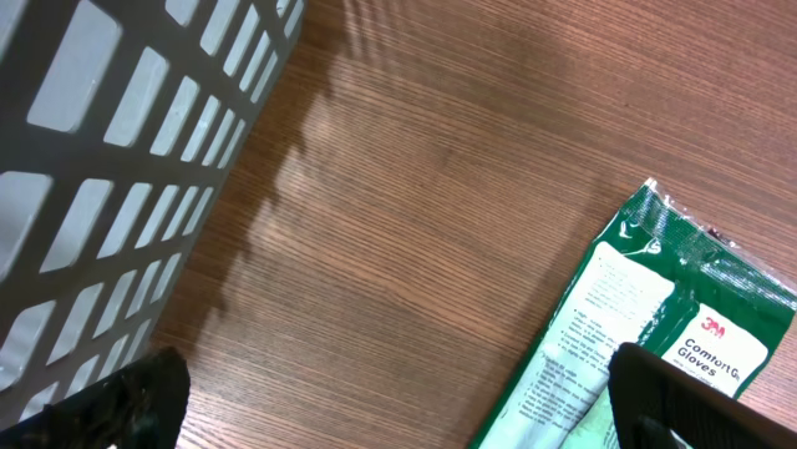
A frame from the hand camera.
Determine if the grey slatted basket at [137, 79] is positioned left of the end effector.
yes

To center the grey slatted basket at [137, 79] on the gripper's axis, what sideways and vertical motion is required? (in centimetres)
left: 7.5 cm, up: 5.9 cm

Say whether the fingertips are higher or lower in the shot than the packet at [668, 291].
lower

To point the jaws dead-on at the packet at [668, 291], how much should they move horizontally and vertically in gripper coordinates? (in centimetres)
right: 16.4 cm, down: 7.1 cm

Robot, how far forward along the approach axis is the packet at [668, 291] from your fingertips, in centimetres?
13.2 cm

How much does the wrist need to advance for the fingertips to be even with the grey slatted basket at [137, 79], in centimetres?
5.1 cm

